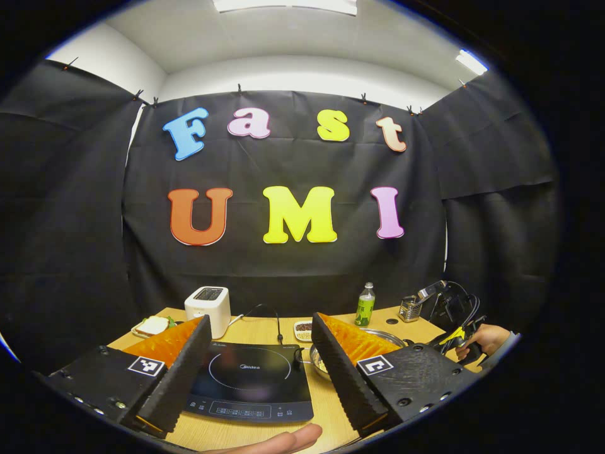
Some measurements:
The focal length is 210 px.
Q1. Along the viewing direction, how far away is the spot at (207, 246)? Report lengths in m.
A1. 0.831 m

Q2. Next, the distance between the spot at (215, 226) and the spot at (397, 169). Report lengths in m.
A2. 1.069 m

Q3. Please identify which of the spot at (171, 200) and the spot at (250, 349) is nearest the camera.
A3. the spot at (250, 349)

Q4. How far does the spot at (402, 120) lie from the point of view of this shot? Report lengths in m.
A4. 1.136 m

